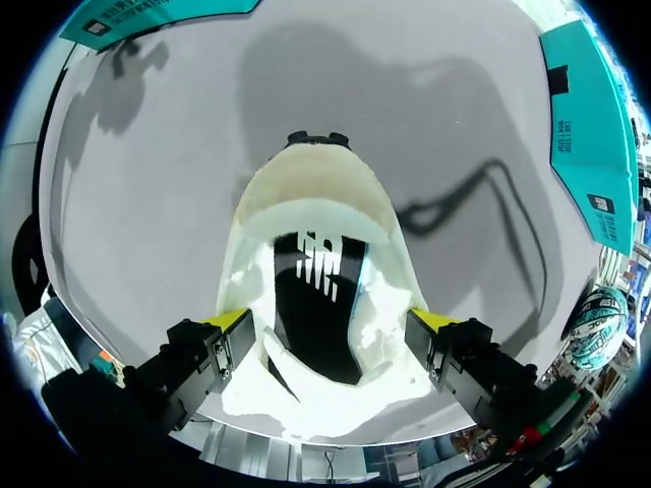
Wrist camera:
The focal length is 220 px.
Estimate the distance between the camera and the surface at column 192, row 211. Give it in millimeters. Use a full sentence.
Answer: The camera sees the surface at column 192, row 211 at a depth of 166 millimeters.
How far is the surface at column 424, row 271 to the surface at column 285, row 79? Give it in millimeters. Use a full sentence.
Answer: Measured in 3D, the distance from the surface at column 424, row 271 to the surface at column 285, row 79 is 211 millimeters.
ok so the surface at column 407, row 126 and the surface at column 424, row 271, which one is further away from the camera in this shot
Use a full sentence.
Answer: In terms of distance to the camera, between the surface at column 407, row 126 and the surface at column 424, row 271 the larger belongs to the surface at column 424, row 271.
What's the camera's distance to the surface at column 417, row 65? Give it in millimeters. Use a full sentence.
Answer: The range from the camera to the surface at column 417, row 65 is 140 millimeters.
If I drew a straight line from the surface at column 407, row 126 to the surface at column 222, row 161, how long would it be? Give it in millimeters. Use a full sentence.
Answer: From the surface at column 407, row 126 to the surface at column 222, row 161 it is 157 millimeters.
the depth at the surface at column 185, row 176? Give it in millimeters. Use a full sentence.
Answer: The surface at column 185, row 176 appears at a camera distance of 158 millimeters.
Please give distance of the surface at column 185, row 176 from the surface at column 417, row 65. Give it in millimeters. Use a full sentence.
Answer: The 3D distance between the surface at column 185, row 176 and the surface at column 417, row 65 comes to 234 millimeters.
